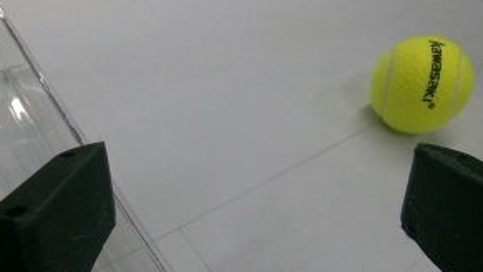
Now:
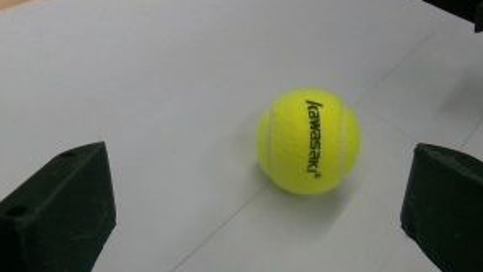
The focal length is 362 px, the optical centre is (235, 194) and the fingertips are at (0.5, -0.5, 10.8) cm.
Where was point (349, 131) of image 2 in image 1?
[466, 71]
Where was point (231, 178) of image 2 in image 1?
[341, 114]
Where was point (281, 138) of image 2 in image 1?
[402, 69]
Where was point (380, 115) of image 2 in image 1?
[481, 93]
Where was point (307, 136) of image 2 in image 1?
[428, 68]
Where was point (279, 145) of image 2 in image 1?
[400, 75]
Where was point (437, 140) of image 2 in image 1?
out of view
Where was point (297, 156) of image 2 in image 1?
[417, 84]
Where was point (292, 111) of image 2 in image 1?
[416, 47]
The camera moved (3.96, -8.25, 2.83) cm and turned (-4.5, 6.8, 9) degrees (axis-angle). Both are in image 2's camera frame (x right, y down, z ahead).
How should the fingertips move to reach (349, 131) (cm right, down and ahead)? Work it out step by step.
Same point in image 1: (466, 71)
Lens distortion: small
Without the rotation = (466, 71) rotated by (4.5, -6.8, -9) degrees = (393, 17)
Parallax in y = 17 - 131 = -114 px
Pixels from centre = 17 - 194 = -177 px
Depth = (focal length * move down - pixels from centre * move ahead) / parallax = (362 * (-8.25) - (-177) * 2.83) / (-114) = (-2986.5 - (-500.91)) / (-114) = -2485.59 / (-114) = 21.8 cm
Right of the camera = (x - centre x) * depth / focal length = (349 - 235) * 21.8 / 362 = 6.9 cm
Down from the camera = (y - centre y) * depth / focal length = (131 - 194) * 21.8 / 362 = -3.8 cm
Offset = (right, down, depth) - fingertips = (6.9, -3.8, 21.8) - (0.5, -0.5, 10.8) = (6.4, -3.3, 11.0) cm
Between the fingers? no
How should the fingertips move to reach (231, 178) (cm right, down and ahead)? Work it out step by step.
Same point in image 1: (341, 114)
Lens distortion: small
Without the rotation = (341, 114) rotated by (4.5, -6.8, -9) degrees = (282, 74)
Parallax in y = 74 - 178 = -104 px
Pixels from centre = 74 - 194 = -120 px
Depth = (focal length * move down - pixels from centre * move ahead) / parallax = (362 * (-8.25) - (-120) * 2.83) / (-104) = (-2986.5 - (-339.6)) / (-104) = -2646.9 / (-104) = 25.5 cm
Right of the camera = (x - centre x) * depth / focal length = (231 - 235) * 25.5 / 362 = -0.3 cm
Down from the camera = (y - centre y) * depth / focal length = (178 - 194) * 25.5 / 362 = -1.1 cm
Offset = (right, down, depth) - fingertips = (-0.3, -1.1, 25.5) - (0.5, -0.5, 10.8) = (-0.8, -0.6, 14.7) cm
Between the fingers? no
